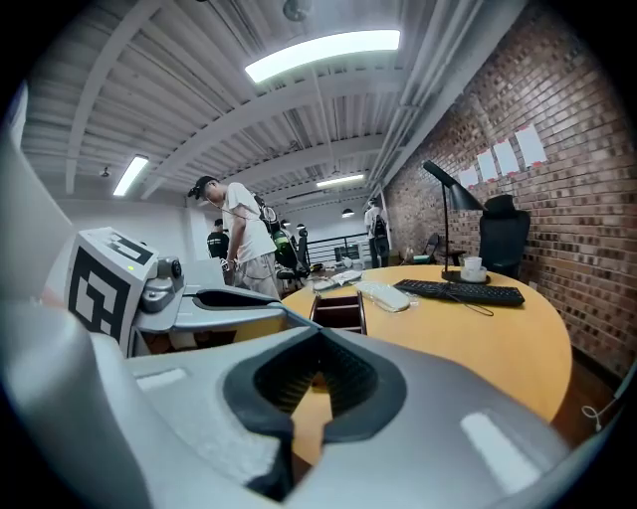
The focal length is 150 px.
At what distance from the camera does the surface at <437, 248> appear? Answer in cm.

227.1 centimeters

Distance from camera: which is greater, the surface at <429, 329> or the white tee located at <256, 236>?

The white tee located at <256, 236>

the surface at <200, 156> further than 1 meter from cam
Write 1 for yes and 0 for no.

1

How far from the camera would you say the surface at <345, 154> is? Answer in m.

2.796 meters

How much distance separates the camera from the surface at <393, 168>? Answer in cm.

347.1 centimeters

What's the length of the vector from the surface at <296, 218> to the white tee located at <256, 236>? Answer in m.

4.022 meters

